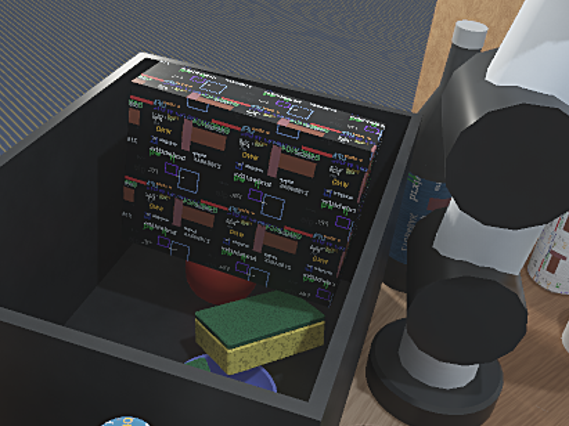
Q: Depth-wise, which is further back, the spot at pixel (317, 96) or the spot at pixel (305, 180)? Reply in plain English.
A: That's the spot at pixel (317, 96).
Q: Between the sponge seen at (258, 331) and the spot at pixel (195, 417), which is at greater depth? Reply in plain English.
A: The more distant is the sponge seen at (258, 331).
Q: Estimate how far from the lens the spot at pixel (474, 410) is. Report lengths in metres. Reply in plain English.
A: 0.631 m, roughly.
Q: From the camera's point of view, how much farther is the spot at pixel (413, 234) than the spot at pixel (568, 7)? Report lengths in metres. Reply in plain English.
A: The spot at pixel (413, 234) sits 0.206 m further back.
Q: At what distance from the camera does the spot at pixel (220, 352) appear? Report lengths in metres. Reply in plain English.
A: The camera is 0.624 m from the spot at pixel (220, 352).
